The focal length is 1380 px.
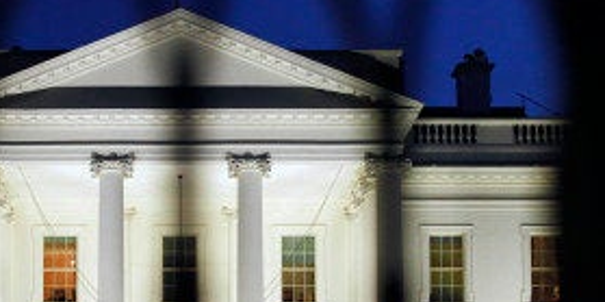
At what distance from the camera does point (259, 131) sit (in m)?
31.6

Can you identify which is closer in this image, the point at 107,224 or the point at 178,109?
the point at 178,109

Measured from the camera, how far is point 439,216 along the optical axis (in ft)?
118

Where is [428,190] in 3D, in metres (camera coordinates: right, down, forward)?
(3.20, 1.00, 35.64)

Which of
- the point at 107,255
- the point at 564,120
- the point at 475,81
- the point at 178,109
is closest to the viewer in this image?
the point at 564,120

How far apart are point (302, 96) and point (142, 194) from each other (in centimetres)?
444

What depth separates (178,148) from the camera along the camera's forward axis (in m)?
2.94

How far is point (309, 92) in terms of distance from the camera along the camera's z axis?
31874 mm

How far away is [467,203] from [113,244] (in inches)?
377

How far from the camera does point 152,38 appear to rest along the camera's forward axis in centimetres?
316

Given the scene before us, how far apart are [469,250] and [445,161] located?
2.40 m

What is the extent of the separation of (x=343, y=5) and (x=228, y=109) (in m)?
28.4

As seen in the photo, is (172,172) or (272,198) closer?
(172,172)

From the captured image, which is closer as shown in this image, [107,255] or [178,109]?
[178,109]

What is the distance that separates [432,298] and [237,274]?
23.4 feet

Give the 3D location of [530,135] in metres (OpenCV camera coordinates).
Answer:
(5.76, -0.37, 35.74)

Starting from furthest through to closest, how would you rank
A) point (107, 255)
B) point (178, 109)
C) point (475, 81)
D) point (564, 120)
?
point (475, 81)
point (107, 255)
point (178, 109)
point (564, 120)

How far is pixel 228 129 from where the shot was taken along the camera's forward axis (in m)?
31.1

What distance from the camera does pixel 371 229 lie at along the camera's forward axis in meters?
32.4

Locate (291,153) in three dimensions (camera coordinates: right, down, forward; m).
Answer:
(-0.25, 0.05, 31.79)

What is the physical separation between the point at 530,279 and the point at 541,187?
112ft

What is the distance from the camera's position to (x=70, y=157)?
31510 mm

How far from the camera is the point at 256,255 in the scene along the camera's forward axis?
3130 centimetres
